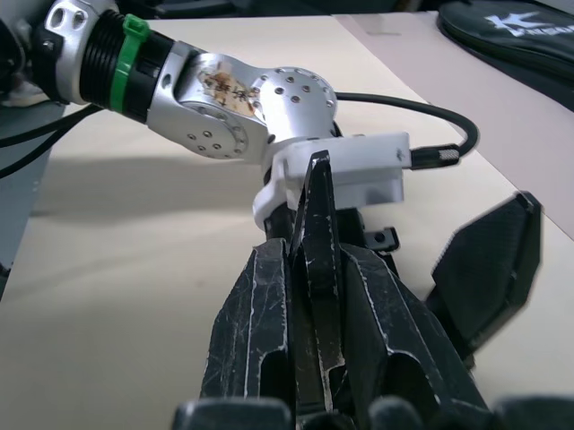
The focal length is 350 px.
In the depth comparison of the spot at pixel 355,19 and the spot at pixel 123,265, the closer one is the spot at pixel 123,265.
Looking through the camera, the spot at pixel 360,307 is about 6.9 cm away.
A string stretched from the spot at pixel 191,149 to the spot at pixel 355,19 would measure 51.5 cm.
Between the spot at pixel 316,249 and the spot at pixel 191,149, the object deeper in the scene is the spot at pixel 191,149.
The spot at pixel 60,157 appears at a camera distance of 28.7 cm.
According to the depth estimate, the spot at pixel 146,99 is 21.0 cm from the camera.
